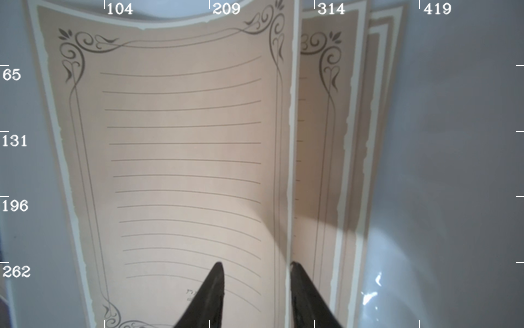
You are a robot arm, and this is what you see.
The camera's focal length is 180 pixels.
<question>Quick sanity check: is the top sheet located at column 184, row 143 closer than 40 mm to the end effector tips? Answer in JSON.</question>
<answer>{"value": false}</answer>
